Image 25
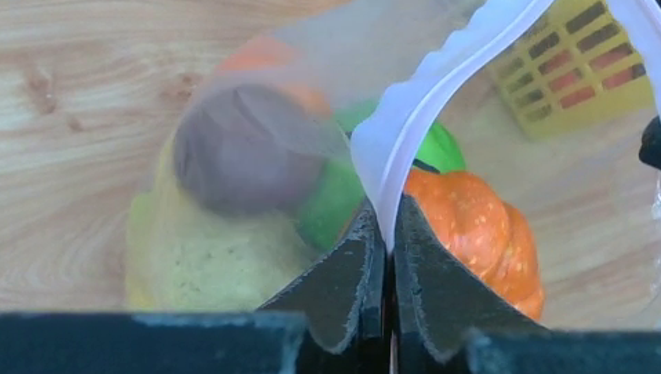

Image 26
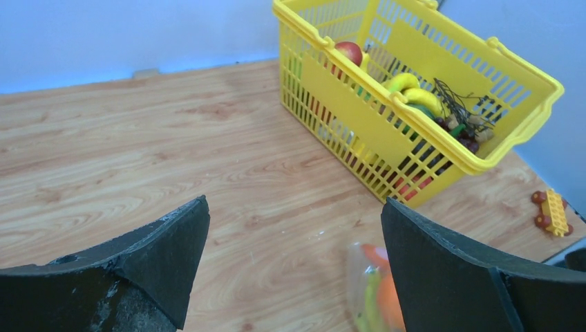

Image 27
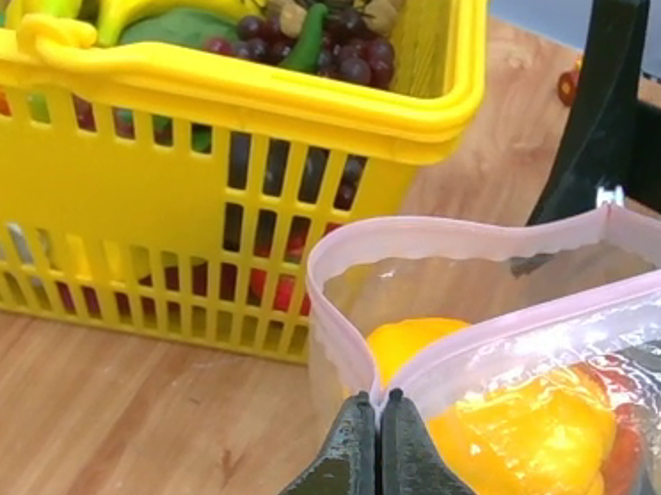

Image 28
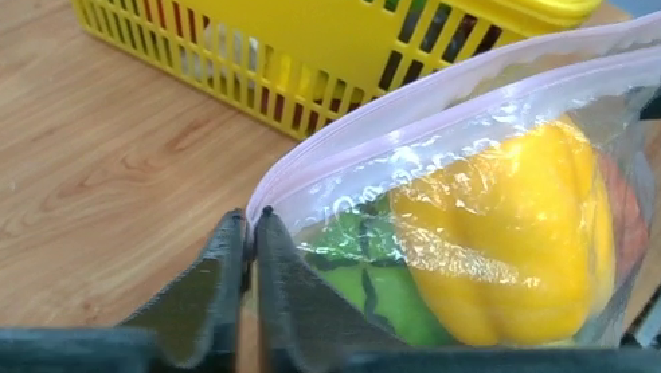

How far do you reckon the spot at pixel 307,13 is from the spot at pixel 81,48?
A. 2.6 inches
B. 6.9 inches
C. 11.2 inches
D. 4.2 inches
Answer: C
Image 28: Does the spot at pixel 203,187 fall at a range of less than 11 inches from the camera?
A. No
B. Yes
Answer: A
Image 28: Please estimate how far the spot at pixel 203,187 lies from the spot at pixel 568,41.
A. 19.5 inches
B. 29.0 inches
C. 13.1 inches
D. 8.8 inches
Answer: C
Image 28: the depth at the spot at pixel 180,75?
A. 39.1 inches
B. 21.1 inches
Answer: B
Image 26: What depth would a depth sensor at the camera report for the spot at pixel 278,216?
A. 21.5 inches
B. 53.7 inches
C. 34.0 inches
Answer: A
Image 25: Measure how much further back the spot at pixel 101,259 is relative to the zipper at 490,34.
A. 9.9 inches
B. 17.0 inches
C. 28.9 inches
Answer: A
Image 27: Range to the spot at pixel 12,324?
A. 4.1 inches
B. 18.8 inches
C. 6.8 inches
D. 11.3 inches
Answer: B
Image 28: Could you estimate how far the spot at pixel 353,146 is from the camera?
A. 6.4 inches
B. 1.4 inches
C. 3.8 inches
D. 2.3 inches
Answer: A
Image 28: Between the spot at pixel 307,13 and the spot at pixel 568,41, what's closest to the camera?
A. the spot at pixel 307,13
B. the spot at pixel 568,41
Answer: B
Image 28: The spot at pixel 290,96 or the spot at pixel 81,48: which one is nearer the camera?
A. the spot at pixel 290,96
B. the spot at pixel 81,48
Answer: A
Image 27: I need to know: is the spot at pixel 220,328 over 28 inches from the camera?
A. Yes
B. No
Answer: B
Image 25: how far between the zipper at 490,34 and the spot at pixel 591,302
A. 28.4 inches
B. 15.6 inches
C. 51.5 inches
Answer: B
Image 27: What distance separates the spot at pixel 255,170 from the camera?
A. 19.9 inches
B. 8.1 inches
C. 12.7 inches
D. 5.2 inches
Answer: C
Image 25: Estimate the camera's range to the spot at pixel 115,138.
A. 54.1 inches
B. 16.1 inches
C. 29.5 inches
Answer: B
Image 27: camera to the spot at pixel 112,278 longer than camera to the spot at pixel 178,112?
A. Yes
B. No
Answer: A
